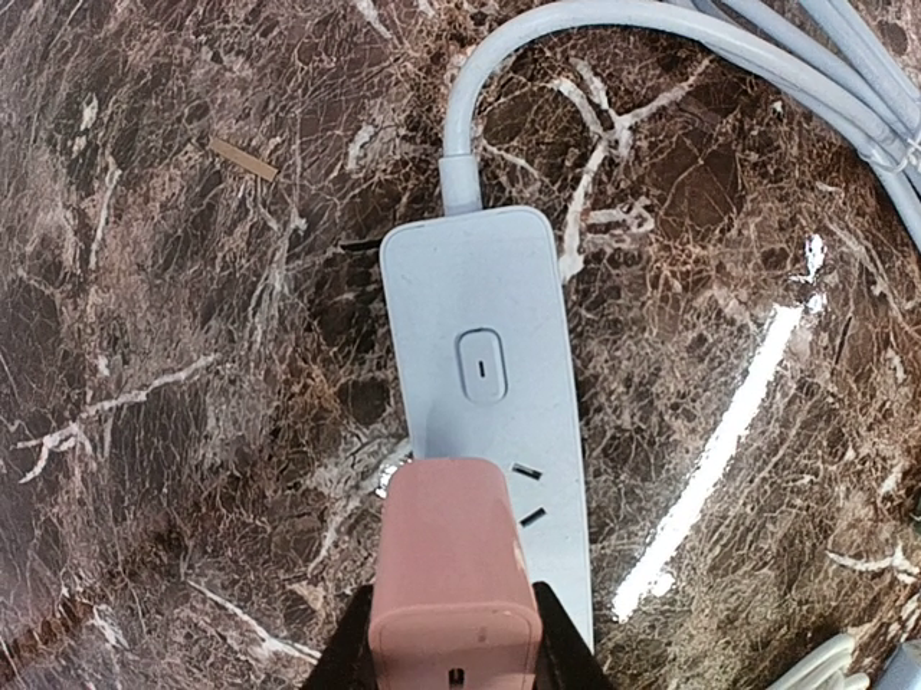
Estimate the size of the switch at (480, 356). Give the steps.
Actual size ~ 1.9 cm
Opposite edges: (476, 329), (487, 403)
Apparent size = sqrt((487 - 476)**2 + (403 - 329)**2) = 75 px
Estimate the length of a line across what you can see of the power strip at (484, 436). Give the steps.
Actual size ~ 4.2 cm
Opposite edges: (414, 447), (577, 423)
Apparent size = sqrt((577 - 414)**2 + (447 - 423)**2) = 165 px
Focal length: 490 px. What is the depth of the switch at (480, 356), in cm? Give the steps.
Depth = focal length * actual size / apparent size = 490 * 1.9 / 75 = 12.4 cm
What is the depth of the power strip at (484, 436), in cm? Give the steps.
Depth = focal length * actual size / apparent size = 490 * 4.2 / 165 = 12.5 cm
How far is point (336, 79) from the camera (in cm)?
14.3
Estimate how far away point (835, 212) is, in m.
0.126
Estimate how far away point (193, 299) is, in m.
0.160
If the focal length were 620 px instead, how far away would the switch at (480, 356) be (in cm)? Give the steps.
Depth = focal length * actual size / apparent size = 620 * 1.9 / 75 = 15.7 cm
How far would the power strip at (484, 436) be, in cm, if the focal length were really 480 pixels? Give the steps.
Depth = focal length * actual size / apparent size = 480 * 4.2 / 165 = 12.2 cm
